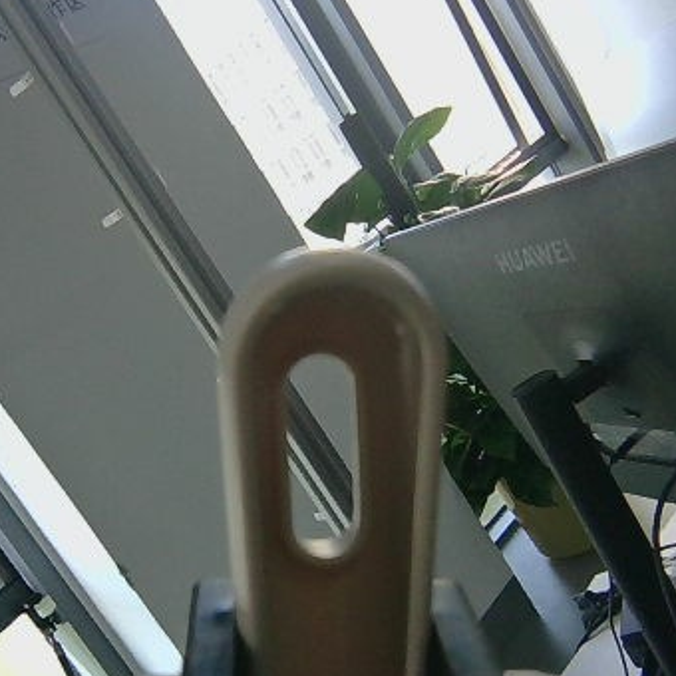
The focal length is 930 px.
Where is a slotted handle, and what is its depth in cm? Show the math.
Pixel: (331, 611)
Edge pixels: (231, 562), (432, 562)
Apparent size = 432 - 231 = 201 px
Actual size ≈ 2.9 cm
Distance from the camera = focal length × actual size / apparent size = 930 × 2.9 / 201 = 13.4 cm
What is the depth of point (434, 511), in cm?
13.1
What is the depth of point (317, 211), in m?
2.38
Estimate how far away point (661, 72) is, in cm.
323.6
